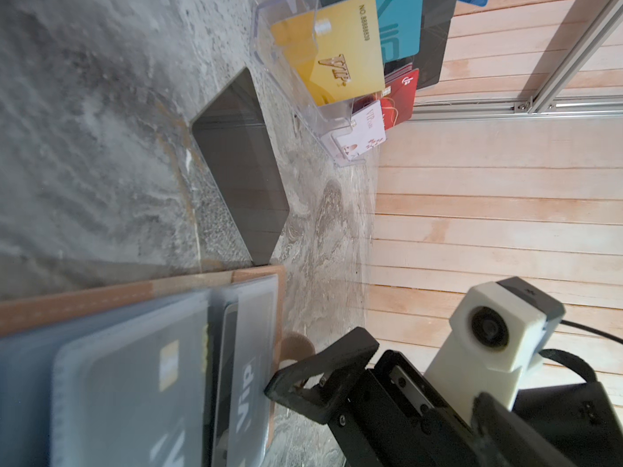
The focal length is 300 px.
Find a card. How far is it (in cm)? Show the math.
Pixel: (339, 72)
Opposite edges: (292, 66), (379, 40)
Apparent size = √((379 - 292)² + (66 - 40)²) = 91 px
Real size ≈ 5.3 cm
Distance = focal length · real size / apparent size = 300 · 5.3 / 91 = 17.5 cm
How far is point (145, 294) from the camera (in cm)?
9.0
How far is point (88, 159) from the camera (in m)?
0.074
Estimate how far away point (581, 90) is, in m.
0.690
